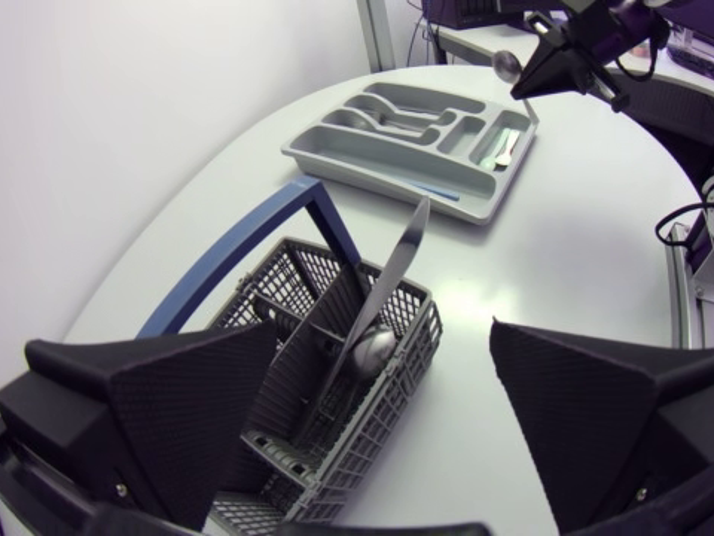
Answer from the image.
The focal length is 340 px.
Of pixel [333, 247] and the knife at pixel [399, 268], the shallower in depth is the knife at pixel [399, 268].
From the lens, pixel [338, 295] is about 268 mm away.
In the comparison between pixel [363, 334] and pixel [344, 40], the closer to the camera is pixel [363, 334].
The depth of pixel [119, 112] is 485 mm.
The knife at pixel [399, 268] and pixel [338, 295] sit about 77 mm from each other.
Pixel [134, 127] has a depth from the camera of 528 mm.
